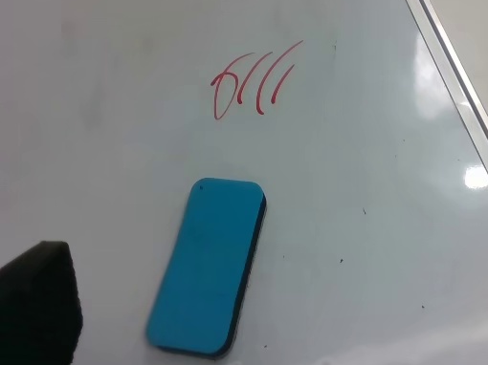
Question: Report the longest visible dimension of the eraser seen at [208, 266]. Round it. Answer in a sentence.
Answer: The longest visible dimension of the eraser seen at [208, 266] is 0.12 metres.

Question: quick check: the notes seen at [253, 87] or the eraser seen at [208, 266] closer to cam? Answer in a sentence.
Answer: Depth-wise, of the notes seen at [253, 87] and the eraser seen at [208, 266], the nearer is the eraser.

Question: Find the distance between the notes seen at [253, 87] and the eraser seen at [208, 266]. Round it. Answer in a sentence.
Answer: The actual distance between the notes seen at [253, 87] and the eraser seen at [208, 266] is close to 0.16 metres.

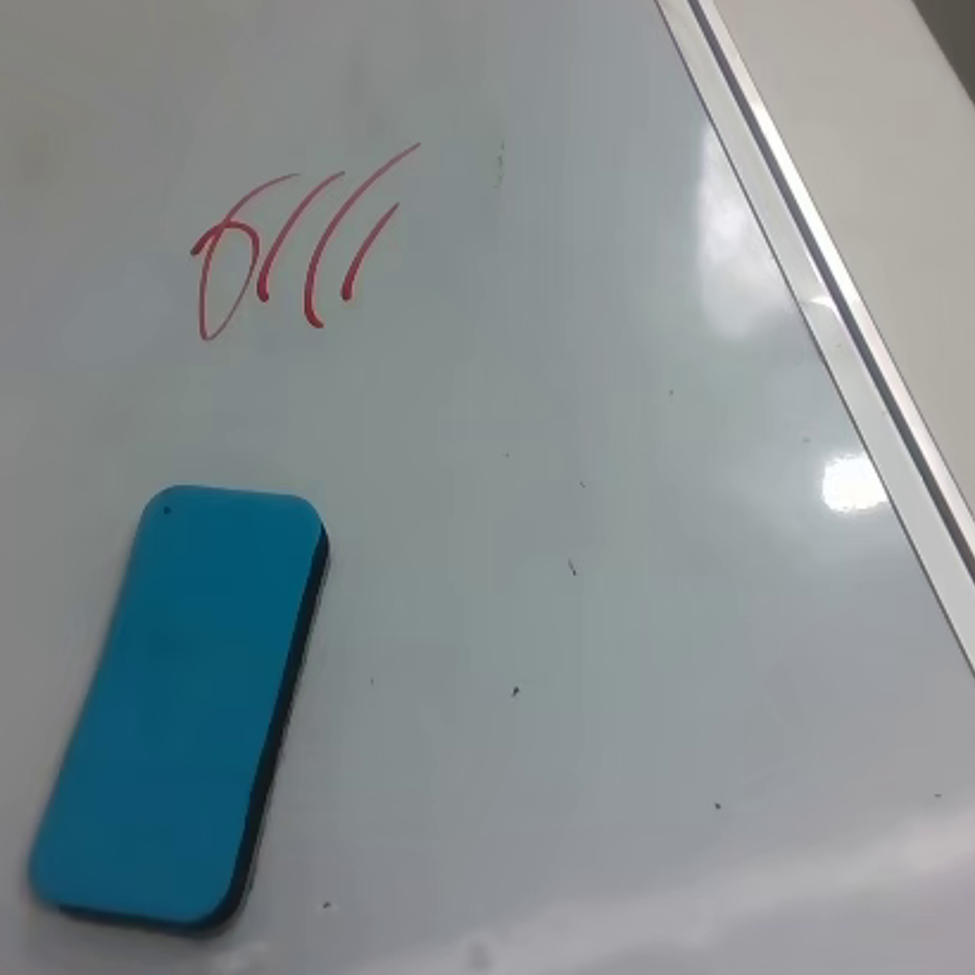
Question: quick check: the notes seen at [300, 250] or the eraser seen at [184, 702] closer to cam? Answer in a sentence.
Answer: Depth-wise, of the notes seen at [300, 250] and the eraser seen at [184, 702], the nearer is the eraser.

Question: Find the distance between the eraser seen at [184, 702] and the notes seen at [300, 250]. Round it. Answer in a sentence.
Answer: The actual distance between the eraser seen at [184, 702] and the notes seen at [300, 250] is close to 0.17 metres.

